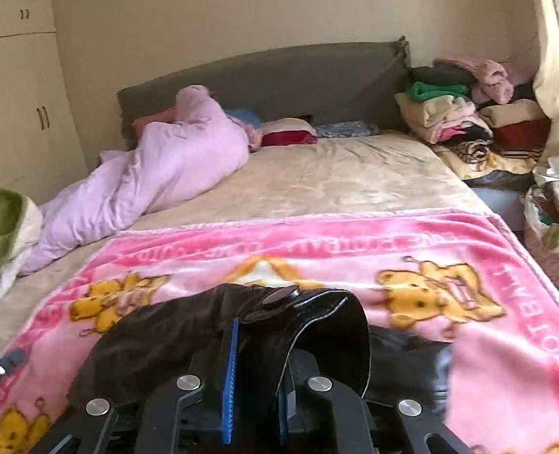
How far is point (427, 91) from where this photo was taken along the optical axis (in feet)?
4.298

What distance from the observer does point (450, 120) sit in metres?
1.240

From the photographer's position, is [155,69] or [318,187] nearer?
[318,187]

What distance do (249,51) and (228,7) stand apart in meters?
0.417

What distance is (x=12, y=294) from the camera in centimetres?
59.6

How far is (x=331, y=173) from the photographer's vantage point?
107.3 centimetres

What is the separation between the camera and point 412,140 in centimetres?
142.1

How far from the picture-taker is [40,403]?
0.272 m

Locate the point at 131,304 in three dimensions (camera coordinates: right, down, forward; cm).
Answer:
(-27.3, 14.1, 48.2)

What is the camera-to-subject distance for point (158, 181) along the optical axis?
897mm

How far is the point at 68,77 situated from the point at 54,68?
0.206 metres

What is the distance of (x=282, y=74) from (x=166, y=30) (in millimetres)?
1053

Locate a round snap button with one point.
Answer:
(279, 297)

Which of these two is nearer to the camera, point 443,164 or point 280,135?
point 443,164

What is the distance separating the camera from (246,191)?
1.013 metres

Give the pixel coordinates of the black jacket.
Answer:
[303, 336]

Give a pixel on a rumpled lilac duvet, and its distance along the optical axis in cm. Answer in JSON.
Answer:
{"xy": [169, 164], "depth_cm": 91.4}

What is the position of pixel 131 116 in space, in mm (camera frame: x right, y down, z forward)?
(-1153, -912, 2012)

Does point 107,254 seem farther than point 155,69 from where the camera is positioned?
No

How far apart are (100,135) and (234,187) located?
6.872ft

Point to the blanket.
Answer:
[495,370]
